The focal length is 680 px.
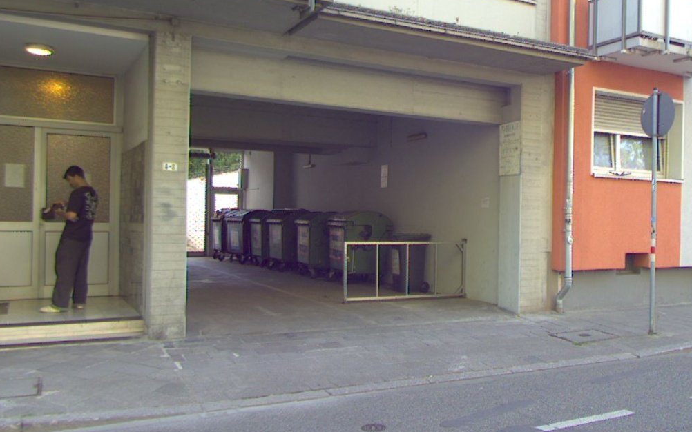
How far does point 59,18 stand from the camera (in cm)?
779

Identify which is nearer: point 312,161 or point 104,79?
point 104,79

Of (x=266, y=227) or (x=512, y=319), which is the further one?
(x=266, y=227)

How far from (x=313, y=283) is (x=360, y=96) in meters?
4.40

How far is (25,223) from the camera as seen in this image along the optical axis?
9.73 meters

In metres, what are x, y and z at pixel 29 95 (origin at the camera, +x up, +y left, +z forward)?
(1.57, 4.23, 9.71)

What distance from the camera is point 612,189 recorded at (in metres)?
10.7

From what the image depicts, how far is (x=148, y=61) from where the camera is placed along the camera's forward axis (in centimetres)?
788

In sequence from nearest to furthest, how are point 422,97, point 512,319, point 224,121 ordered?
1. point 512,319
2. point 422,97
3. point 224,121

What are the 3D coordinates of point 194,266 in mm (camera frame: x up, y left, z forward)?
(-1127, 3482, 16385)

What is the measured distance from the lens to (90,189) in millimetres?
8912

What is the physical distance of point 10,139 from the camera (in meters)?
9.62

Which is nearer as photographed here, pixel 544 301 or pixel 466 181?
pixel 544 301

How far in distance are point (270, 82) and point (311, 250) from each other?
639 cm

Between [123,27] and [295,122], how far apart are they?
624 cm

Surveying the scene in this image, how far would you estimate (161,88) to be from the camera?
7.97 m

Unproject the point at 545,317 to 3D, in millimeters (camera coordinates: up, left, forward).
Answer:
(-1408, -2875, 9492)

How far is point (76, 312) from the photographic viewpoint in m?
8.72

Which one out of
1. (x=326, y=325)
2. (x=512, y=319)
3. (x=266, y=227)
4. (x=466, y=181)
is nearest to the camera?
(x=326, y=325)

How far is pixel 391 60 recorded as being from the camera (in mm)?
9212

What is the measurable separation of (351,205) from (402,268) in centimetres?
376

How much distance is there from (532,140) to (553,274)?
203 cm

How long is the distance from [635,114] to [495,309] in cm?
335
